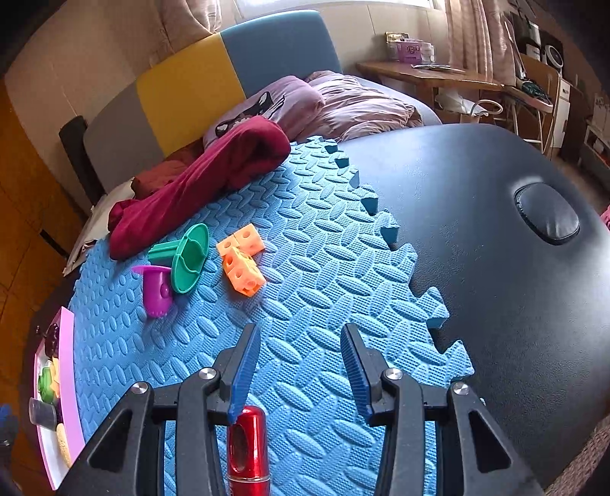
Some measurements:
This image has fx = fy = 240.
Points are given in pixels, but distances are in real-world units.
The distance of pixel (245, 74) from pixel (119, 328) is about 83 cm.
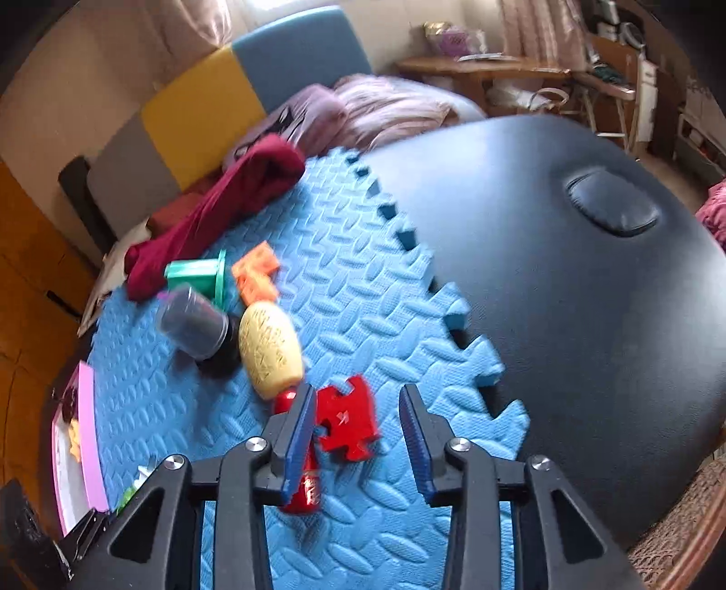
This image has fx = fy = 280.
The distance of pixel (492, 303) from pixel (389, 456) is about 12 cm.
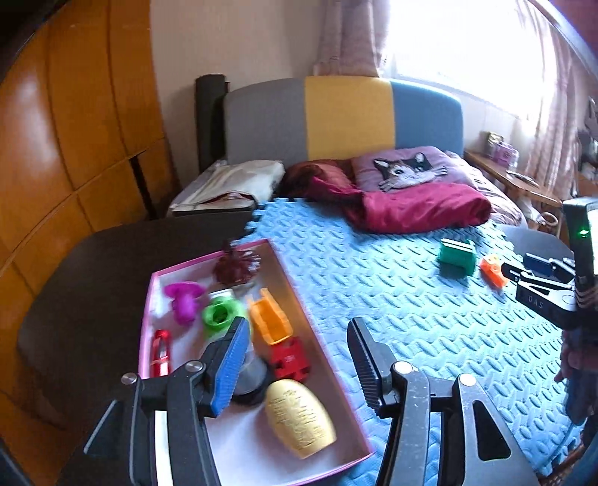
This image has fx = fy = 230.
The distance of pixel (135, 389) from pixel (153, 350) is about 19 cm.
